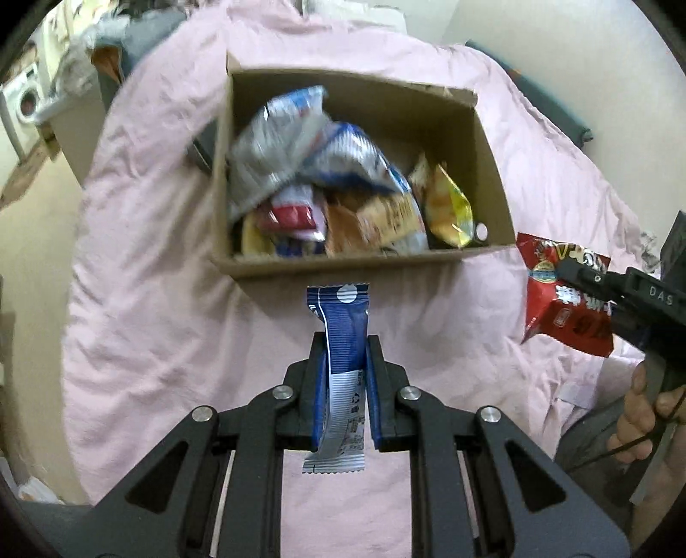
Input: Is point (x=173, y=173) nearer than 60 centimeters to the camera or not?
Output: Yes.
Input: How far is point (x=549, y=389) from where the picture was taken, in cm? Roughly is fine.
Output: 23 centimeters.
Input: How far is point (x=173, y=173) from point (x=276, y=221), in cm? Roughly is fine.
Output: 20 centimeters.
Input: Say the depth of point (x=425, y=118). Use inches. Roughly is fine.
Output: 12 inches.
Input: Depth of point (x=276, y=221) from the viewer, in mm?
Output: 202 millimeters.
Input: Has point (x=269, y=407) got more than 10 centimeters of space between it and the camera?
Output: No.
